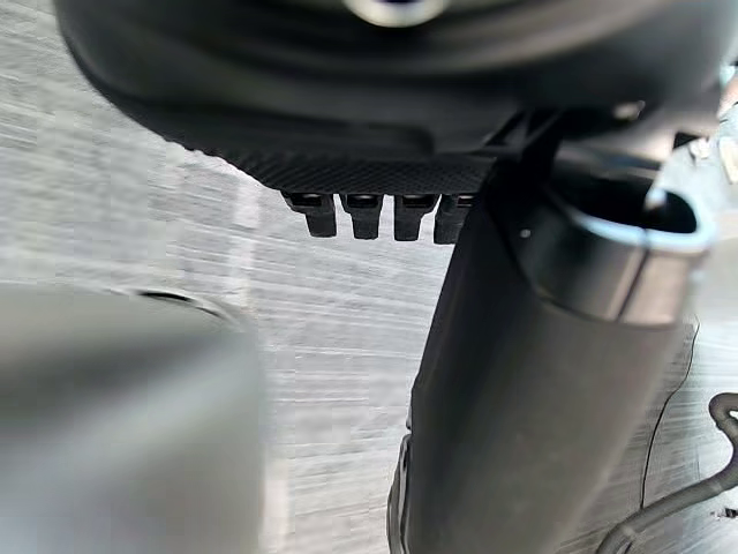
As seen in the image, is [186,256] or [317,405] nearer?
[186,256]

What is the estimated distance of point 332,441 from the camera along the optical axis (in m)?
0.670

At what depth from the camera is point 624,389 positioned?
0.160ft

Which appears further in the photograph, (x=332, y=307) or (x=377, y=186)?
(x=332, y=307)

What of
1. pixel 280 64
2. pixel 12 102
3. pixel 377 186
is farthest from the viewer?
pixel 12 102

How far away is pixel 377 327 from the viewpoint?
2.455 ft

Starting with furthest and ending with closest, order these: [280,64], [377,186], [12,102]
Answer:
1. [12,102]
2. [377,186]
3. [280,64]

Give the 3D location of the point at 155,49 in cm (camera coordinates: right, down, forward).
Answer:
(-2.7, -2.8, 4.0)

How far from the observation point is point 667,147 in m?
0.046

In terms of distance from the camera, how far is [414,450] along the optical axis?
0.075 m

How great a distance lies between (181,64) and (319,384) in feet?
2.188

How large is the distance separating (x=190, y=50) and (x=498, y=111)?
3.8cm

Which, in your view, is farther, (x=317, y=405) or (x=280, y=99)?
(x=317, y=405)

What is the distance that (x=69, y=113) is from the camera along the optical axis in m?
0.500

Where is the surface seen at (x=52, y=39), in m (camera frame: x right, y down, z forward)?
(-0.499, -0.379, 0.494)

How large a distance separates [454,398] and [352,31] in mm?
56

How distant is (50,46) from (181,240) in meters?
0.334

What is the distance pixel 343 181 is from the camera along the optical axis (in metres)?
0.084

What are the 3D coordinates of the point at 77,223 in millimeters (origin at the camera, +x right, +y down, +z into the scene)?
(-446, -101, 495)

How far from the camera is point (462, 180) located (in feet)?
0.252

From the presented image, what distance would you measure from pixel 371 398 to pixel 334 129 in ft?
2.362

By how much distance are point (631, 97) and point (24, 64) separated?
0.765 metres

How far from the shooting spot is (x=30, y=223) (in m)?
0.465
